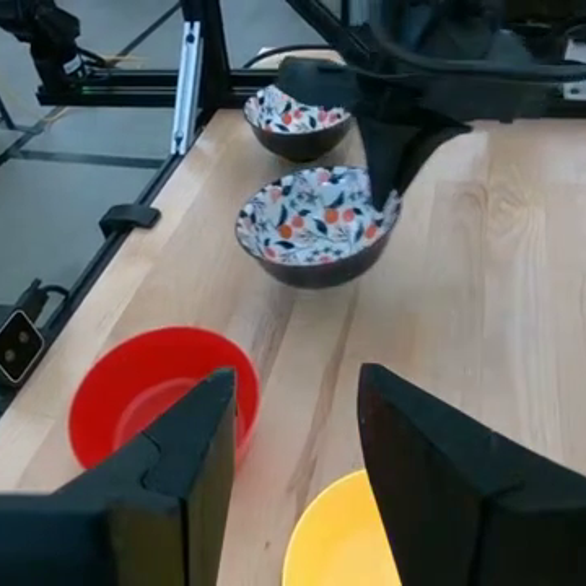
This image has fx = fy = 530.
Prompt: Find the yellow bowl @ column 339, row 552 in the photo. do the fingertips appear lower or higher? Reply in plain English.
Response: In the photo, the fingertips appear higher than the yellow bowl @ column 339, row 552.

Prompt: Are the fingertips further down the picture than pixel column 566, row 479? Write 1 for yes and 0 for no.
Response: 0.

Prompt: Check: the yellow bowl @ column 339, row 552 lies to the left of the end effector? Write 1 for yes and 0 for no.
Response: 0

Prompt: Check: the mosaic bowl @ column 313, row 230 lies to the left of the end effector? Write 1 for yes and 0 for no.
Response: 0

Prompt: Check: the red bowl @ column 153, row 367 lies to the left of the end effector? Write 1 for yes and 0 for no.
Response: 1

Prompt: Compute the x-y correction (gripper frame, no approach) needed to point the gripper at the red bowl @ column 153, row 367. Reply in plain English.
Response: The sideways and vertical offset from the gripper's axis to the red bowl @ column 153, row 367 is 7.3 cm left and 12.2 cm down.

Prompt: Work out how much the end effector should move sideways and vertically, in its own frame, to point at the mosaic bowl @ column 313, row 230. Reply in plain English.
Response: The gripper should go 4.6 cm right and 4.2 cm down.

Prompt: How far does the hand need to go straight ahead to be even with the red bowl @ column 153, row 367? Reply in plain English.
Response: 23.6 cm along the approach axis.

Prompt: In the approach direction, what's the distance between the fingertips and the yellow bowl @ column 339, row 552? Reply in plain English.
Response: Approximately 11.9 cm.

